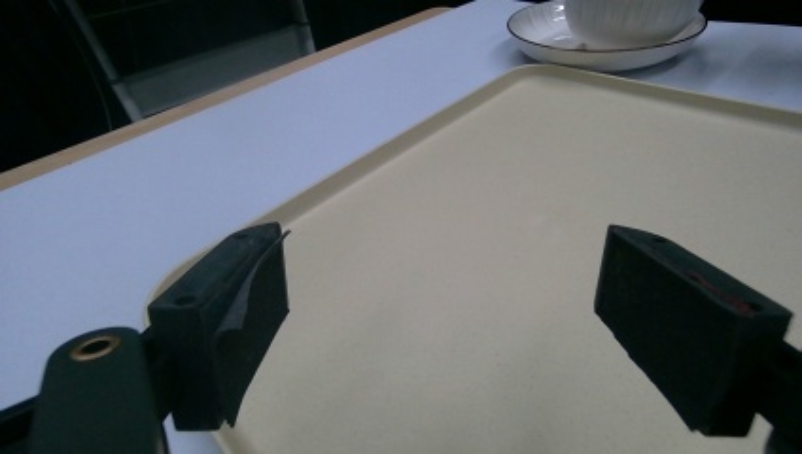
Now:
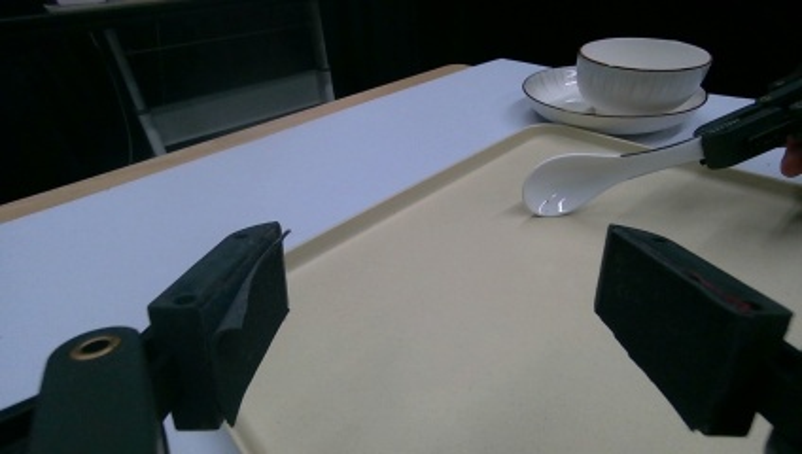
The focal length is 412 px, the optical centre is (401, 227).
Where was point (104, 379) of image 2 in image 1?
on the gripper
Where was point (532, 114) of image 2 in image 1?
[518, 54]
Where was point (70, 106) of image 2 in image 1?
[37, 79]
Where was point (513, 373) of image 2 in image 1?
[499, 333]
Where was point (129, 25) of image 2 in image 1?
out of view
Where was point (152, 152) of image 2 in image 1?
[129, 120]
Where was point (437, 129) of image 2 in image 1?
[418, 78]
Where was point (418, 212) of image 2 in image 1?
[398, 168]
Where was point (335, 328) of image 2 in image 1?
[312, 296]
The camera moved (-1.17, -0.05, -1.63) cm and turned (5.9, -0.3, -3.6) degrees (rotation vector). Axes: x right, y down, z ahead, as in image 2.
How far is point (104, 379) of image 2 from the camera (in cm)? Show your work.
Same point in image 1: it moves with the camera, so can't triangulate
Estimated depth ≈ 5.5 cm
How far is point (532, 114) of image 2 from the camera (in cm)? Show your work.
Same point in image 1: (518, 54)
Lens distortion: small
With the camera's turn undone = (518, 54) rotated by (-5.9, 0.3, 3.6) degrees = (525, 109)
Disparity in x = 525 - 532 = -7 px, too small to triangulate
Estimated depth ≈ 47.8 cm
